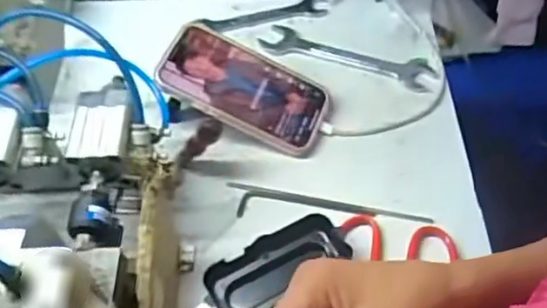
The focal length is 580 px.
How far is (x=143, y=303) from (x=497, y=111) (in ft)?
2.979

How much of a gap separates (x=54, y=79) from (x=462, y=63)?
70.3cm

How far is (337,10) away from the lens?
63.6cm

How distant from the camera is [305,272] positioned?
11.55 inches

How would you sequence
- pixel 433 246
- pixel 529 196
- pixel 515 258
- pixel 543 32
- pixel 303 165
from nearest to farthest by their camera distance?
1. pixel 515 258
2. pixel 433 246
3. pixel 303 165
4. pixel 543 32
5. pixel 529 196

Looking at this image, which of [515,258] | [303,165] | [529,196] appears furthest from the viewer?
[529,196]

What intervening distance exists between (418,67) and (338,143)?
0.127 m

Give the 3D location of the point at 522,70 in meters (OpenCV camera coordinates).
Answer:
(0.464, -0.155, 1.046)

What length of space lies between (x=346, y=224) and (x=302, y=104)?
0.124m

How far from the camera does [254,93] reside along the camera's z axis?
532 mm

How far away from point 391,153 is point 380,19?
0.181 m

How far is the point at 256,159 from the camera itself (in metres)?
0.529

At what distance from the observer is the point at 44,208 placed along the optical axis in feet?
1.669

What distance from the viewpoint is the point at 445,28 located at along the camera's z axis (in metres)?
1.042

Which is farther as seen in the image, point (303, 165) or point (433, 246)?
point (303, 165)

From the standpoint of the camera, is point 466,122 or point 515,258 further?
point 466,122

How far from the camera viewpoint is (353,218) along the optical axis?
19.00 inches

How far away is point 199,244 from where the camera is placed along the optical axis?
485mm

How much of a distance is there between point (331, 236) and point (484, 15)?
739 mm

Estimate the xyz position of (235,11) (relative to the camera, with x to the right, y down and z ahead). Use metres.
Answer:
(-0.042, -0.158, 0.650)

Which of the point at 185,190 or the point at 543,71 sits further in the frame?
the point at 543,71

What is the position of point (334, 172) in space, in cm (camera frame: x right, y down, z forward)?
(5.3, 1.6, 50.8)

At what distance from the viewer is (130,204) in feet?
1.660
